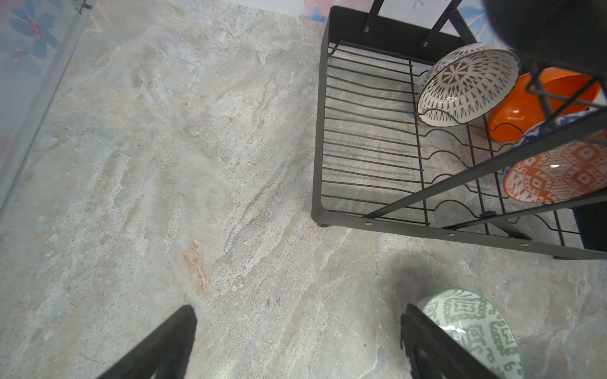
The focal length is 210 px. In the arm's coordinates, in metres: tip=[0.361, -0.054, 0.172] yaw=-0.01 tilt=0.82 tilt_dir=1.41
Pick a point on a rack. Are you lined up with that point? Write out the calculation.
Rack: at (407, 178)
Going straight down, the gripper lands at: (277, 287)
Offset right in the image ~ 0.186 m
Offset up in the image ~ 0.137 m
Image right, in the arm's axes = (cos(yaw), sin(yaw)) = (cos(-0.01), sin(-0.01)) = (1.000, -0.010)
Image up, in the arm's axes = (-sin(yaw), cos(yaw)) = (0.010, 1.000)
Move = offset right * image right + offset up * image up = 0.186 * (1.000, -0.010) + 0.137 * (0.010, 1.000) = (0.187, 0.135) m
Goal = tip + move = (0.361, -0.054) + (0.187, 0.135) = (0.548, 0.081) m
Distance to move = sqrt(0.187**2 + 0.135**2) = 0.231 m
Lined up (within 0.02 m)? 0.231 >= 0.02, so no
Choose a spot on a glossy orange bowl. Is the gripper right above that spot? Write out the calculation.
Glossy orange bowl: at (517, 113)
Going straight down, the gripper lands at: (277, 287)
Offset right in the image ~ 0.350 m
Offset up in the image ~ 0.227 m
Image right, in the arm's axes = (cos(yaw), sin(yaw)) = (cos(-0.01), sin(-0.01)) = (1.000, -0.010)
Image up, in the arm's axes = (-sin(yaw), cos(yaw)) = (0.010, 1.000)
Move = offset right * image right + offset up * image up = 0.350 * (1.000, -0.010) + 0.227 * (0.010, 1.000) = (0.352, 0.224) m
Goal = tip + move = (0.361, -0.054) + (0.352, 0.224) = (0.713, 0.170) m
Distance to move = sqrt(0.352**2 + 0.224**2) = 0.417 m
Lined up (within 0.02 m)? 0.417 >= 0.02, so no
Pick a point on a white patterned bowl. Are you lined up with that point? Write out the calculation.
White patterned bowl: at (469, 82)
Going straight down, the gripper lands at: (277, 287)
Offset right in the image ~ 0.267 m
Offset up in the image ~ 0.262 m
Image right, in the arm's axes = (cos(yaw), sin(yaw)) = (cos(-0.01), sin(-0.01)) = (1.000, -0.010)
Image up, in the arm's axes = (-sin(yaw), cos(yaw)) = (0.010, 1.000)
Move = offset right * image right + offset up * image up = 0.267 * (1.000, -0.010) + 0.262 * (0.010, 1.000) = (0.270, 0.259) m
Goal = tip + move = (0.361, -0.054) + (0.270, 0.259) = (0.631, 0.205) m
Distance to move = sqrt(0.270**2 + 0.259**2) = 0.374 m
Lined up (within 0.02 m)? 0.374 >= 0.02, so no
